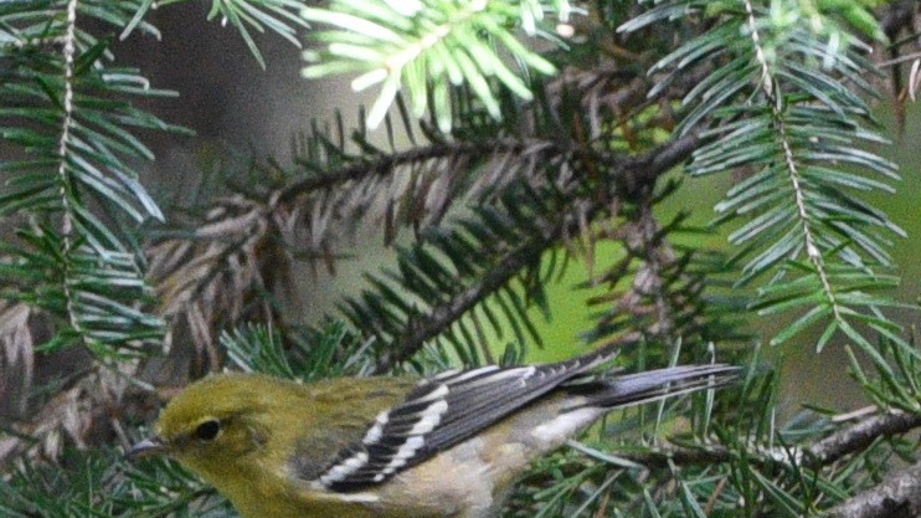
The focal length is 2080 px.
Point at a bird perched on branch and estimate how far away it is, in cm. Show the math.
Pixel: (392, 446)
Endpoints: (134, 451), (735, 372)
Apparent size = √((735 - 134)² + (451 - 372)²) = 606 px
True size ≈ 13.0 cm
Distance = focal length · true size / apparent size = 2080 · 13.0 / 606 = 44.6 cm
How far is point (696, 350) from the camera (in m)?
0.41
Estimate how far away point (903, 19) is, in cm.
39.4
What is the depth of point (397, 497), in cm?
44.8
